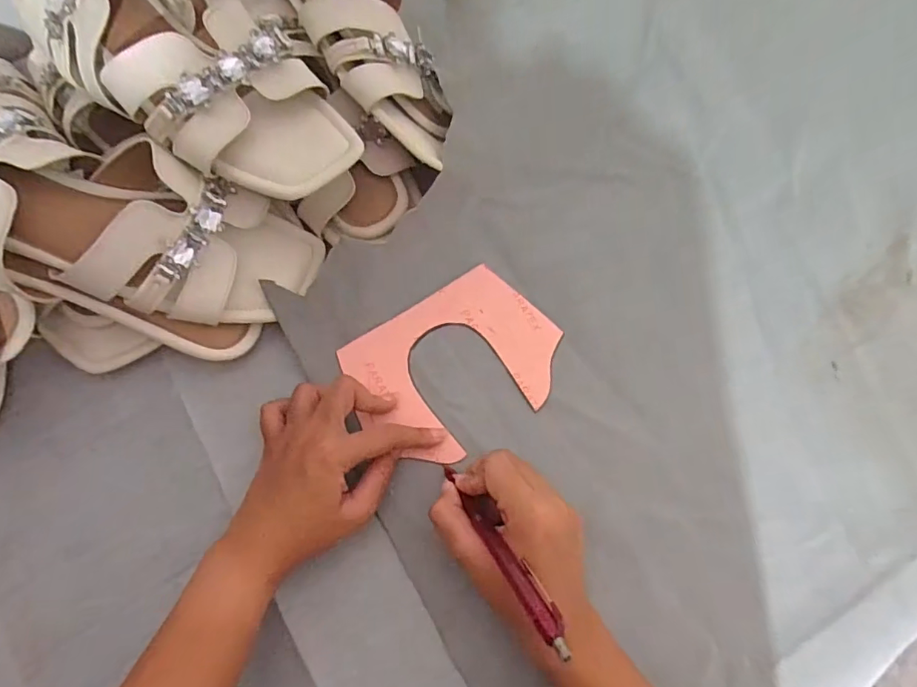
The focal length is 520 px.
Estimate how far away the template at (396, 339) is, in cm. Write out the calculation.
Edge pixels: (363, 427), (547, 316)
Actual size ≈ 15.2 cm
Apparent size = √((547 − 363)² + (427 − 316)²) = 215 px
Distance = focal length × actual size / apparent size = 520 × 15.2 / 215 = 36.8 cm
